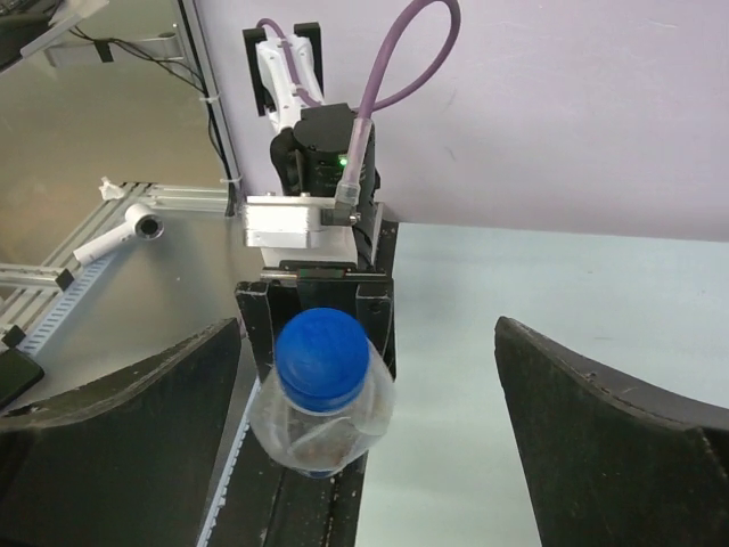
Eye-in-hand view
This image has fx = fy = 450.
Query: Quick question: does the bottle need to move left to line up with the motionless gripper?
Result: No
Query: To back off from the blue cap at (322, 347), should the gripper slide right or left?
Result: right
